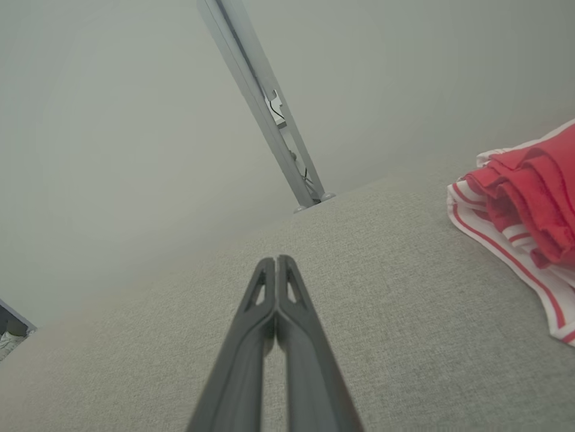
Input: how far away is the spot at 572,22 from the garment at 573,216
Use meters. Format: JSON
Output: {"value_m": 0.664}
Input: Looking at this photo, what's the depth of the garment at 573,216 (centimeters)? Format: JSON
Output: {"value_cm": 16.1}
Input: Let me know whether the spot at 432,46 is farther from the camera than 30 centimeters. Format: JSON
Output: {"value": true}
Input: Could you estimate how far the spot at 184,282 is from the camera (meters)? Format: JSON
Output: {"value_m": 0.404}
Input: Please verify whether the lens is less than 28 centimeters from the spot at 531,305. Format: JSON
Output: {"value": true}
